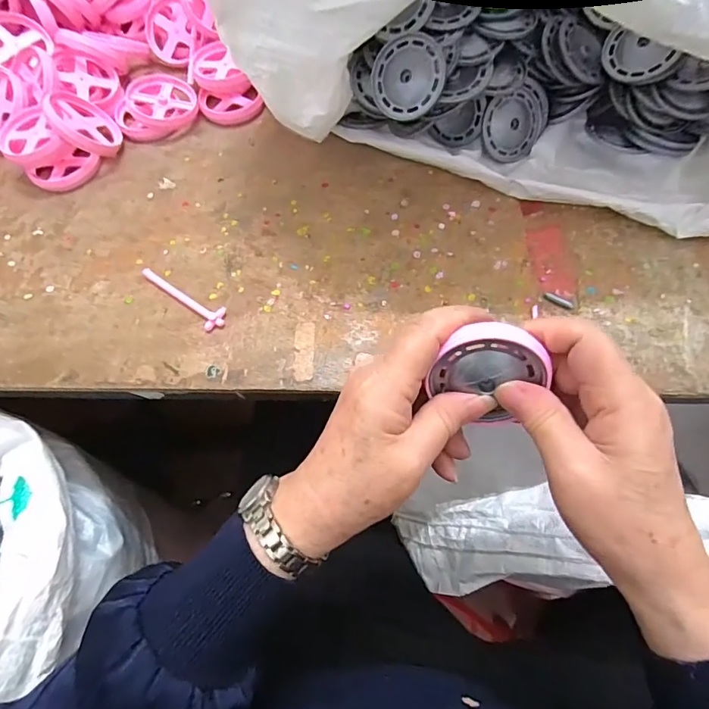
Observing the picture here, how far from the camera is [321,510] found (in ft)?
0.752

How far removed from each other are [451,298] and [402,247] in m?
0.061

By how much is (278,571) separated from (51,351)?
0.825ft

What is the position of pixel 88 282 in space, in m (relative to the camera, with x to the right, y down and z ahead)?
(-0.218, -0.059, 0.377)

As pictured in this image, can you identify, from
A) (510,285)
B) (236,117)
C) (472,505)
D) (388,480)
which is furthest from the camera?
(236,117)

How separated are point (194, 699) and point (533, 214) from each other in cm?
40.4

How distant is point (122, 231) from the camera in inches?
15.74

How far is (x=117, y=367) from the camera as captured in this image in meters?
0.341

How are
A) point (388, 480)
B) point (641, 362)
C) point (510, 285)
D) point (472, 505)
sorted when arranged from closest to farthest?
point (388, 480)
point (641, 362)
point (510, 285)
point (472, 505)

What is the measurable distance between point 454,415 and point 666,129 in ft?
1.109

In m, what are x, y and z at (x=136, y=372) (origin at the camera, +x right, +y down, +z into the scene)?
(-0.160, 0.013, 0.339)

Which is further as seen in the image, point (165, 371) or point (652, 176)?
point (652, 176)

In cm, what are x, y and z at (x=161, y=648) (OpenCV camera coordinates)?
(-9.8, 14.9, 23.4)

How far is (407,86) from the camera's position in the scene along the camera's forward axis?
35.0cm

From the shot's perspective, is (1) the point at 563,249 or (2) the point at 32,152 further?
(2) the point at 32,152

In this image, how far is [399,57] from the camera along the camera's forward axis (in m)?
0.349

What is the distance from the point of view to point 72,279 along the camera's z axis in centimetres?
38.0

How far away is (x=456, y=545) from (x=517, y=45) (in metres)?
0.426

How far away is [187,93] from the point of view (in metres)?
0.459

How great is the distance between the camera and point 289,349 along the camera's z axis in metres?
0.341

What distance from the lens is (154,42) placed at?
1.609 feet

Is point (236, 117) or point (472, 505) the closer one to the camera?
point (472, 505)

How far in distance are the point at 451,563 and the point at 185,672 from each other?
0.811 ft
